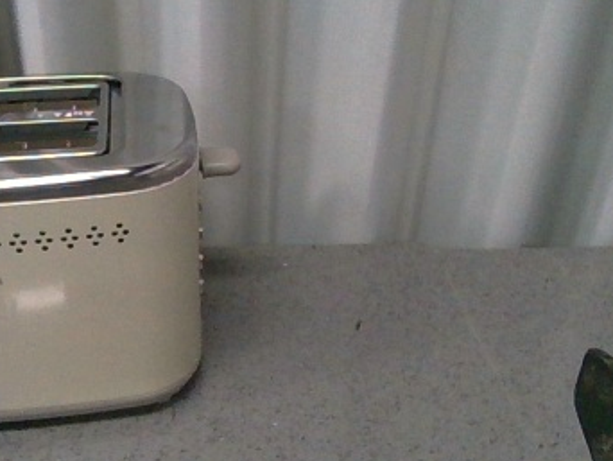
Say the depth of the spot at pixel [79, 217].
356mm

Not the pixel distance, the real one: how far is the spot at pixel [540, 250] from the spot at pixel [183, 277]?
372mm

How much distance separates the camera from the spot at pixel [493, 167]?
638mm

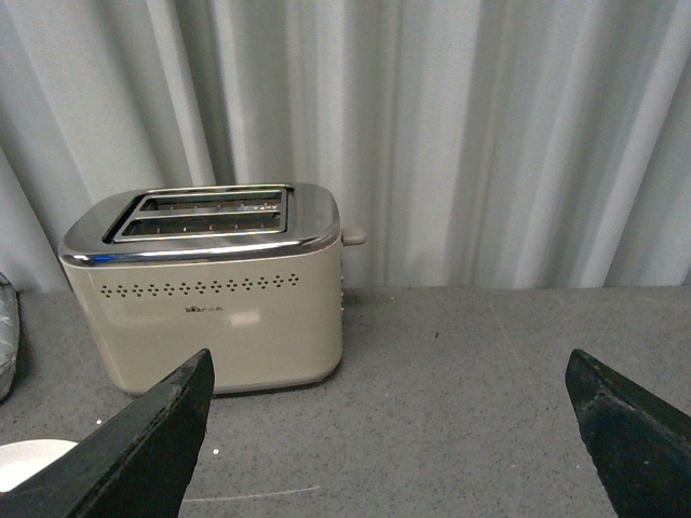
Say the depth of the pale curtain at [485, 131].
544mm

Not the pixel distance, the real one: how far is the spot at pixel [46, 316] from the pale curtain at [485, 131]?
624mm

How much distance separates the camera from the spot at pixel [75, 35]?
453mm

